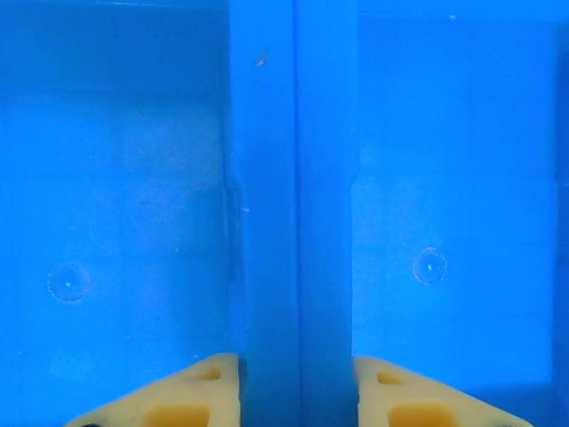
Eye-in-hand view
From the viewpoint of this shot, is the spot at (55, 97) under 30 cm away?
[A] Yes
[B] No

[A]

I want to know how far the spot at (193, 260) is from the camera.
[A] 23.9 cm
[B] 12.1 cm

[B]

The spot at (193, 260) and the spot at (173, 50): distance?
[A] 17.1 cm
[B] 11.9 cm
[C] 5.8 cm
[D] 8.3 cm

[C]

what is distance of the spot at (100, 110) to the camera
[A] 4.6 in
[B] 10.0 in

[A]

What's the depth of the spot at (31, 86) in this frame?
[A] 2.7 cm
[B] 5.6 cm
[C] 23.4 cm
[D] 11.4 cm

[D]

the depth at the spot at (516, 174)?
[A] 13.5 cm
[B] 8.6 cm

[A]

